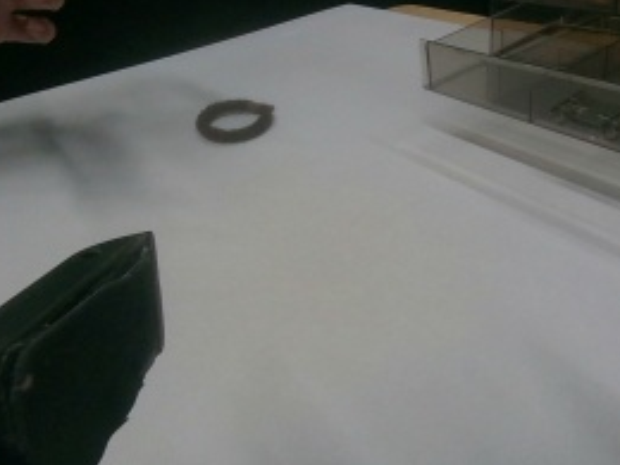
i need the depth for the point at <53, 110>
a) 27.5 centimeters
b) 48.4 centimeters
-> b) 48.4 centimeters
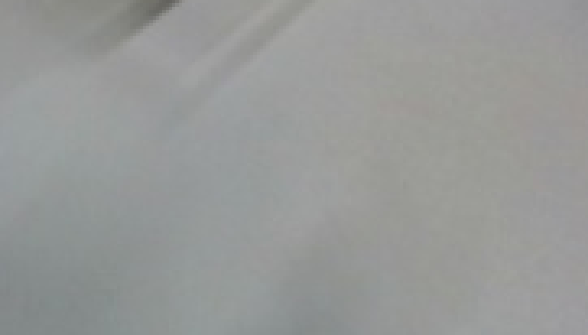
i need the depth for the point at <501, 304>
a) 47.1 centimeters
b) 95.8 centimeters
c) 23.1 centimeters
-> c) 23.1 centimeters
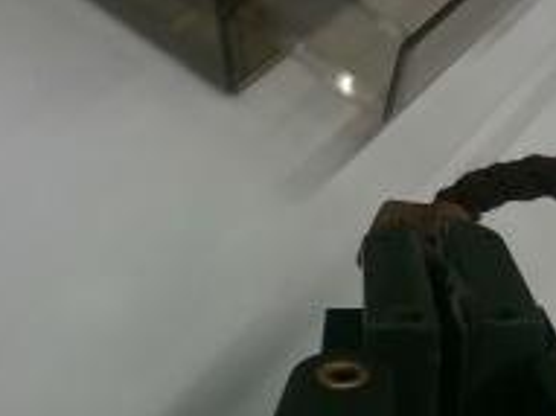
i need the depth for the point at <155, 336>
a) 31.5 centimeters
b) 19.4 centimeters
-> b) 19.4 centimeters
